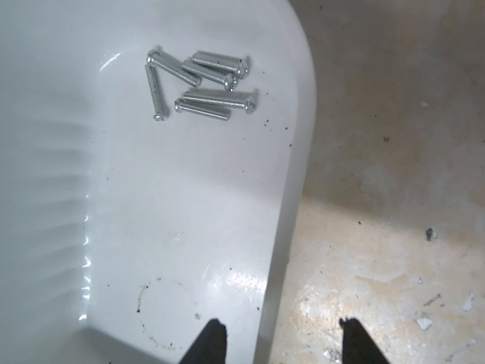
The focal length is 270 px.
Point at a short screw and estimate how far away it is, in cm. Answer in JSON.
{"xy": [225, 78], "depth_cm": 15.2}
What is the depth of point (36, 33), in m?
0.137
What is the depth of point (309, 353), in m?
0.158
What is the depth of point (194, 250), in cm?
16.8
